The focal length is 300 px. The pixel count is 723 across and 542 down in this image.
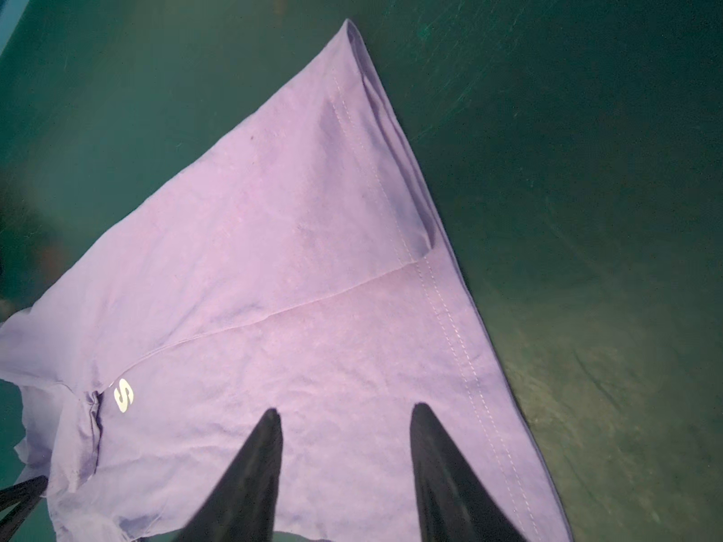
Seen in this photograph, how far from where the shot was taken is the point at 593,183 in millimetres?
150

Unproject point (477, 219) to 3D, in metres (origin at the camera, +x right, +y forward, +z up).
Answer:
(0.063, 0.170, 0.027)

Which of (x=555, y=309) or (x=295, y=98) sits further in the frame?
(x=295, y=98)

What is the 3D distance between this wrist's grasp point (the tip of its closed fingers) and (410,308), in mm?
100

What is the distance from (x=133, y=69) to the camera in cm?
26.0

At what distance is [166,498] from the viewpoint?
0.289 meters

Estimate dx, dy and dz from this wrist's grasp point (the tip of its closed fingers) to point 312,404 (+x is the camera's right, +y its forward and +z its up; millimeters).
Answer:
(-27, 120, -42)

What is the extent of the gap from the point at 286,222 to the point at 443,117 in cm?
11.8

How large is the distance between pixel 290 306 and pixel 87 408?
299 millimetres

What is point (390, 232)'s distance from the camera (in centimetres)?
18.7

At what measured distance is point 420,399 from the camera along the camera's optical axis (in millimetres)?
189

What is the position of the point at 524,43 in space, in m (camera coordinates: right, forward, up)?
(0.082, 0.154, 0.108)

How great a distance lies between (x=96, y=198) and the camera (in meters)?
0.297

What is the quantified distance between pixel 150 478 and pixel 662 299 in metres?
0.413

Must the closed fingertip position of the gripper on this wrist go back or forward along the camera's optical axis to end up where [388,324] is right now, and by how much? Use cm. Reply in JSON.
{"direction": "forward", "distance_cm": 9.5}

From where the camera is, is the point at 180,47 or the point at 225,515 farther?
the point at 180,47

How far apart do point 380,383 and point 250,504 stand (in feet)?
0.416

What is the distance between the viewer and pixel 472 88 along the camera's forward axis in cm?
16.4

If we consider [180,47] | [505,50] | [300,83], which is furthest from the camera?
[180,47]

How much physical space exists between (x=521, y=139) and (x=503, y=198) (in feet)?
0.093

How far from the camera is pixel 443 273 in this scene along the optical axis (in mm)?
178

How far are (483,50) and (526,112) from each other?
39 mm

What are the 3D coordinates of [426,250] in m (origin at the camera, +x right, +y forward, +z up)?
(0.037, 0.180, 0.012)

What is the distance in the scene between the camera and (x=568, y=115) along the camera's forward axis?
0.151 metres

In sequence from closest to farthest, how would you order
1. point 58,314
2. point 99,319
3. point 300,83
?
1. point 300,83
2. point 99,319
3. point 58,314

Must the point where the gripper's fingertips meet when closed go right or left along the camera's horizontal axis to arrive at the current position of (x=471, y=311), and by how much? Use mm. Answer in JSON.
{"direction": "right", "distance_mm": 68}

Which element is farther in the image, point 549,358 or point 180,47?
point 180,47
